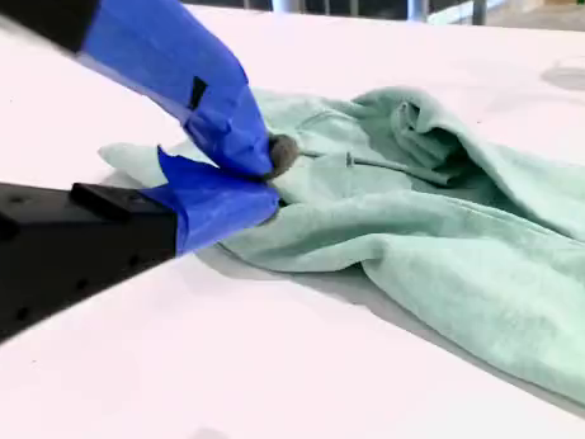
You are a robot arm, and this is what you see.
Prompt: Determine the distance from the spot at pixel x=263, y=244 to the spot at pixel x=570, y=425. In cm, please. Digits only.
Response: 10.7

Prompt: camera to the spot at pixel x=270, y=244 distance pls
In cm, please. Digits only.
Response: 17.9

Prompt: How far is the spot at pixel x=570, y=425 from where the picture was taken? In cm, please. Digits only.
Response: 11.3

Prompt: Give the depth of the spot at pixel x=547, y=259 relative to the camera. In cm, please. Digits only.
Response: 15.1

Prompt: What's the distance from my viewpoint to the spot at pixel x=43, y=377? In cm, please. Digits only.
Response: 14.4

